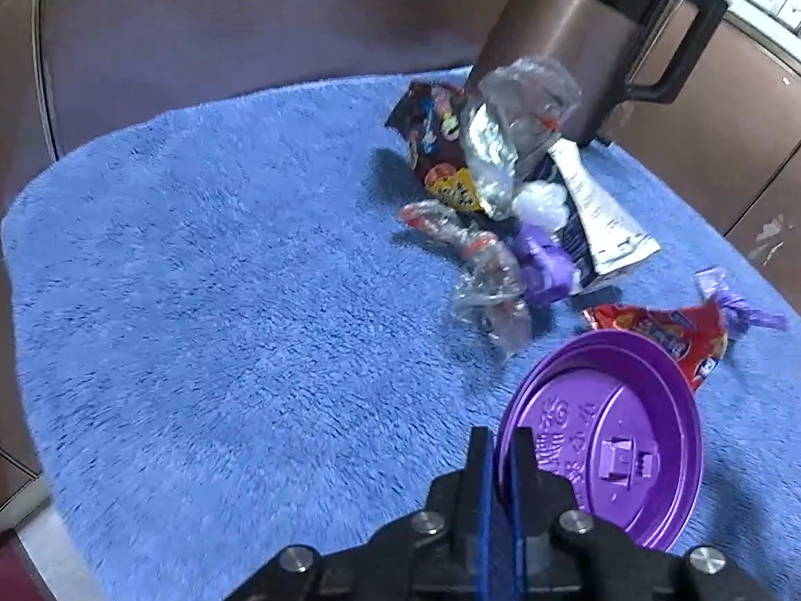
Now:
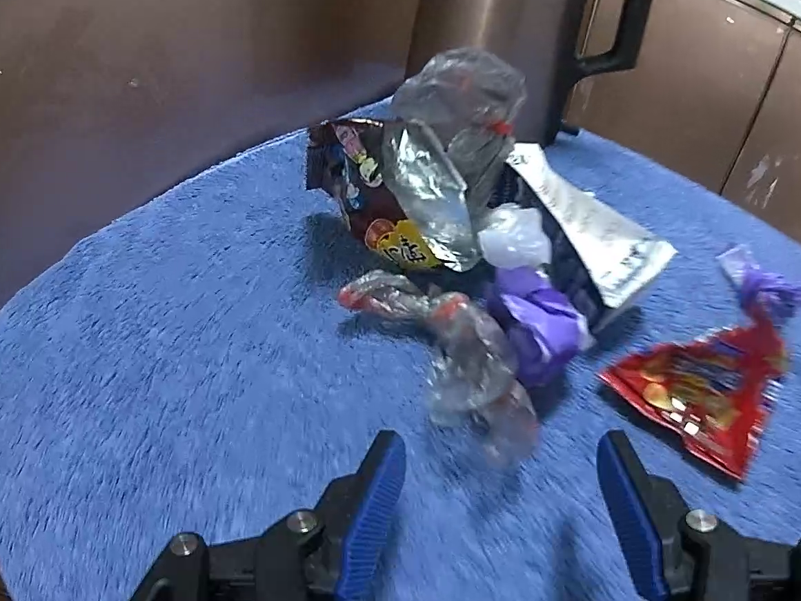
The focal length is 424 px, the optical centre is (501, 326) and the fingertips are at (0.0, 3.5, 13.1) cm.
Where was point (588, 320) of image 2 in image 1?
[581, 278]
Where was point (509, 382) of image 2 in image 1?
[516, 299]
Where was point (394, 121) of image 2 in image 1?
[476, 95]
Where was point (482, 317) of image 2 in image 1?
[506, 253]
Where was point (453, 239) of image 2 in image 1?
[495, 195]
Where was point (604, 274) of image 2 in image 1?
[600, 251]
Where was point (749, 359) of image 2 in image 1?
[696, 333]
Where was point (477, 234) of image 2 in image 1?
[514, 196]
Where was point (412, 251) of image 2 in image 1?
[462, 195]
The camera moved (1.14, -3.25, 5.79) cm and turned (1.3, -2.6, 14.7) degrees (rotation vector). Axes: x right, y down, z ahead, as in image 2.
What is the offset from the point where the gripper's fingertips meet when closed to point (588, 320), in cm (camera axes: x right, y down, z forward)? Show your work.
Same point in image 1: (581, 278)
Lens distortion: small
Without the rotation = (581, 278) rotated by (-1.3, 2.6, -14.7) degrees = (587, 266)
Shift in y = 266 - 320 = -54 px
Pixels from centre = 266 - 326 = -60 px
Depth = (focal length · move down - pixels from centre · move ahead) / shift = (424 · (-3.25) - (-60) · 5.79) / (-54) = (-1378 - (-347.4)) / (-54) = -1030.6 / (-54) = 19.1 cm
Right of the camera = (x - centre x) · depth / focal length = (588 - 501) · 19.1 / 424 = 3.9 cm
Down from the camera = (y - centre y) · depth / focal length = (320 - 326) · 19.1 / 424 = -0.3 cm
From the fingertips = (right, down, depth) - fingertips = (3.9, -0.3, 19.1) - (0.0, 3.5, 13.1) = (3.9, -3.8, 6.0) cm
Between the fingers? no
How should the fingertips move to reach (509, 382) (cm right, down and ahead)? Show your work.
Same point in image 1: (516, 299)
Lens distortion: small
Without the rotation = (516, 299) rotated by (-1.3, 2.6, -14.7) degrees = (529, 303)
Shift in y = 303 - 382 = -79 px
Pixels from centre = 303 - 326 = -23 px
Depth = (focal length · move down - pixels from centre · move ahead) / shift = (424 · (-3.25) - (-23) · 5.79) / (-79) = (-1378 - (-133.17)) / (-79) = -1244.83 / (-79) = 15.8 cm
Right of the camera = (x - centre x) · depth / focal length = (509 - 501) · 15.8 / 424 = 0.3 cm
Down from the camera = (y - centre y) · depth / focal length = (382 - 326) · 15.8 / 424 = 2.1 cm
From the fingertips = (right, down, depth) - fingertips = (0.3, 2.1, 15.8) - (0.0, 3.5, 13.1) = (0.3, -1.4, 2.7) cm
Between the fingers? no
